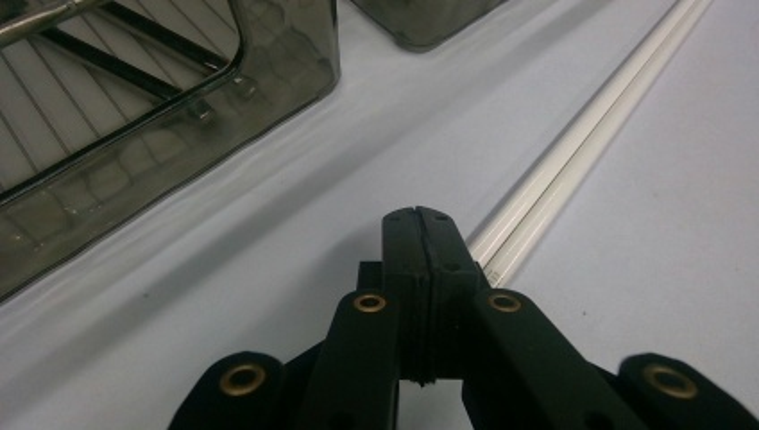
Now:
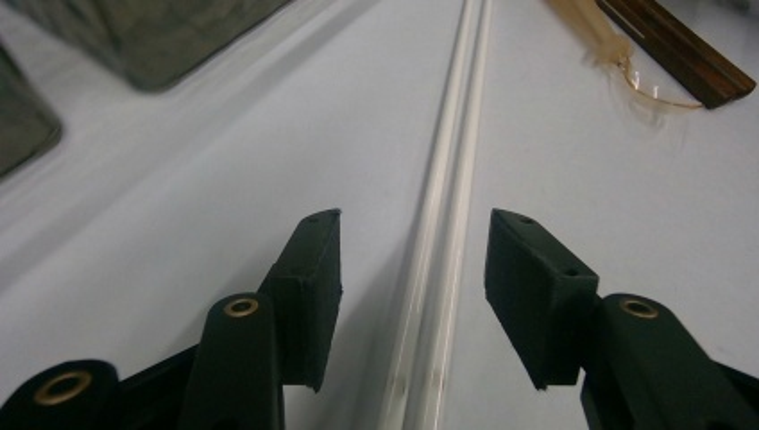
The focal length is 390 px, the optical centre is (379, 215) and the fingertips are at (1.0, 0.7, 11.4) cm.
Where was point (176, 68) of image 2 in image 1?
[440, 30]
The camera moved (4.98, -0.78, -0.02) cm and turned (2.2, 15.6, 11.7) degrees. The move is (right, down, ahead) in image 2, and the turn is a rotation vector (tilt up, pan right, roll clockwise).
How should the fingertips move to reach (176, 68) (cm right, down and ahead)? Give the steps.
Same point in image 1: (440, 30)
Lens distortion: small
With the camera's turn undone = (440, 30) rotated by (-2.2, -15.6, -11.7) degrees = (297, 49)
Disparity in x = 297 - 176 = 121 px
Pixels from centre = 297 - 379 = -82 px
Depth = (focal length * move right - pixels from centre * move ahead) / disparity = (390 * 4.98 - (-82) * (-0.02)) / 121 = (1942.2 - 1.64) / 121 = 1940.56 / 121 = 16.0 cm
Right of the camera = (x - centre x) * depth / focal length = (176 - 379) * 16.0 / 390 = -8.3 cm
Down from the camera = (y - centre y) * depth / focal length = (68 - 215) * 16.0 / 390 = -6.0 cm
Offset = (right, down, depth) - fingertips = (-8.3, -6.0, 16.0) - (1.0, 0.7, 11.4) = (-9.3, -6.7, 4.6) cm
Between the fingers? no
